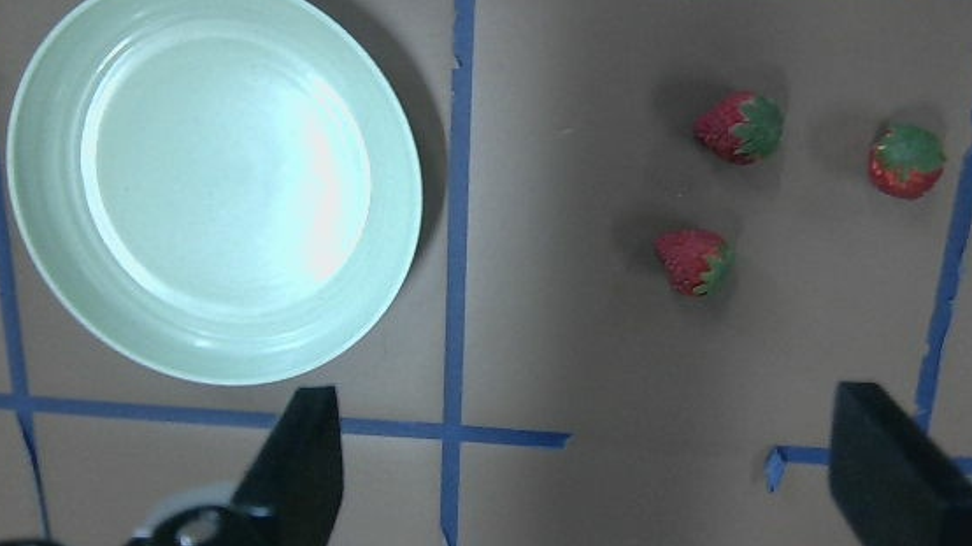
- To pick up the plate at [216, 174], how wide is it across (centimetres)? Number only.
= 19.5
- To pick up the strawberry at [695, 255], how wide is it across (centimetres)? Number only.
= 3.0
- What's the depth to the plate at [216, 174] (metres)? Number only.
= 0.395
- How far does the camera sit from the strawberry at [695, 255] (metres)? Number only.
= 0.370
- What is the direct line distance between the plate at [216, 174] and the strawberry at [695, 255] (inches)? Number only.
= 9.1
